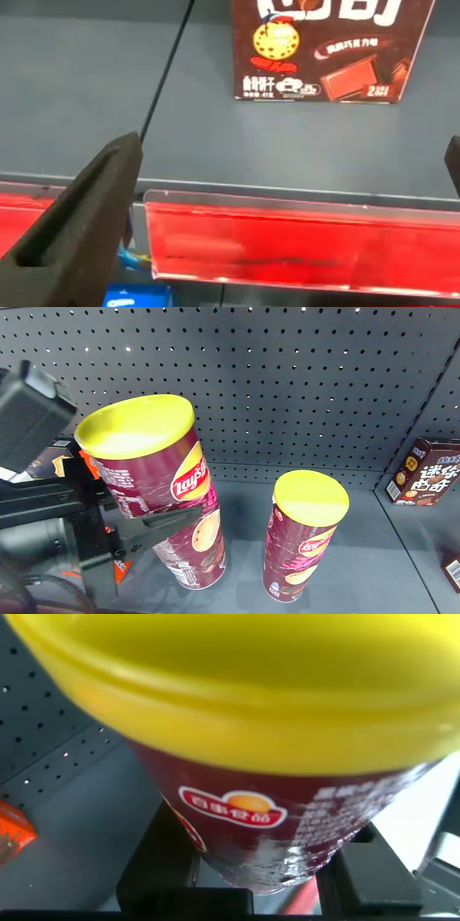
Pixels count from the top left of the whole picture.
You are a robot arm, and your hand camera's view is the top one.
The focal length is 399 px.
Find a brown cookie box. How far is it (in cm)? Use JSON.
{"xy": [327, 20], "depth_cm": 18.6}
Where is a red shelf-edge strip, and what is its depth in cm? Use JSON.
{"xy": [307, 250], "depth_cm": 19.1}
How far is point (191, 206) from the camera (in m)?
0.186
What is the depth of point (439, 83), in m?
0.235
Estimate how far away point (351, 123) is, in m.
0.214
